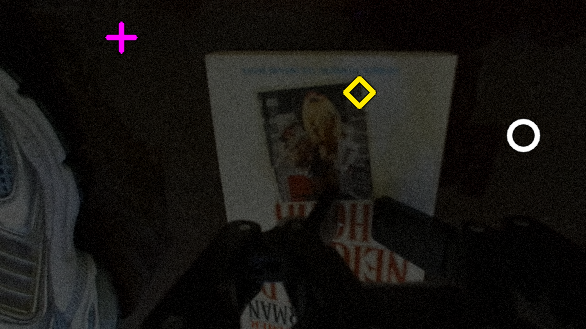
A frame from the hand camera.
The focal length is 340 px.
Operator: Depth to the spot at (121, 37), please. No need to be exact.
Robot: 182 mm
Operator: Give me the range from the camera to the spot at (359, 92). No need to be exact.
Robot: 132 mm
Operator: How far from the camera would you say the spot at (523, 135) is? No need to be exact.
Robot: 146 mm
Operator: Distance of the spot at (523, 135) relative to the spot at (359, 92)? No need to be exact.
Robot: 77 mm
